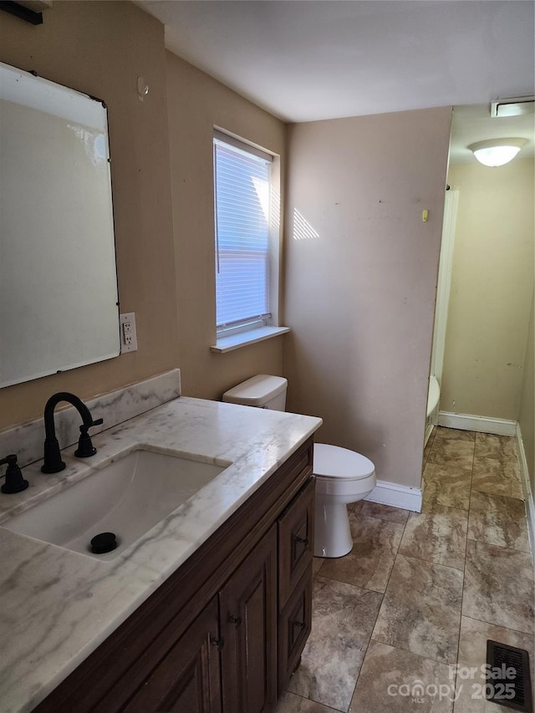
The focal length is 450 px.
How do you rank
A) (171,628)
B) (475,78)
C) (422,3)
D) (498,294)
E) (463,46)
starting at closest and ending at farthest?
(171,628) < (422,3) < (463,46) < (475,78) < (498,294)

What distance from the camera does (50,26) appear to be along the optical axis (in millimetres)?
1150

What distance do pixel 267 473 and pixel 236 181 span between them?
1.65 meters

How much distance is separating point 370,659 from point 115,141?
2001mm

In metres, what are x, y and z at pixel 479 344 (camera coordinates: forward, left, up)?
(3.72, -1.76, 0.10)

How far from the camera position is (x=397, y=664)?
1.65 meters

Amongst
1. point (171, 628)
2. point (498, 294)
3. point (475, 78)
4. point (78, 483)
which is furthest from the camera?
point (498, 294)

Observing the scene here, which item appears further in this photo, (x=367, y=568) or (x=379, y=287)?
(x=379, y=287)

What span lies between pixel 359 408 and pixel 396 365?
0.35m

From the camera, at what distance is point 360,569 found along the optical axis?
84.6 inches

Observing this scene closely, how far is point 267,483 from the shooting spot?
119cm

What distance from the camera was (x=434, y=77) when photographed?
188 cm

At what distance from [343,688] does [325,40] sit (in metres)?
2.26

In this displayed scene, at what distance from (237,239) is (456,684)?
2.08 m

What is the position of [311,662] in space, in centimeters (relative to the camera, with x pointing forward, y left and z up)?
(167, -16, -114)

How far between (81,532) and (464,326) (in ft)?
11.3

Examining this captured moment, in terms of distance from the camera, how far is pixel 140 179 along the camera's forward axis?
1481 millimetres

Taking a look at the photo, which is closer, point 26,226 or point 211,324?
point 26,226

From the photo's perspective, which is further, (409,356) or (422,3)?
(409,356)

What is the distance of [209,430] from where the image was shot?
1396 mm

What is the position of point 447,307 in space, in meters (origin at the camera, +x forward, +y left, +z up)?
(3.74, -1.50, 0.41)

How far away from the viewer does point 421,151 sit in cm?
232

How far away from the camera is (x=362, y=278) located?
2.58m
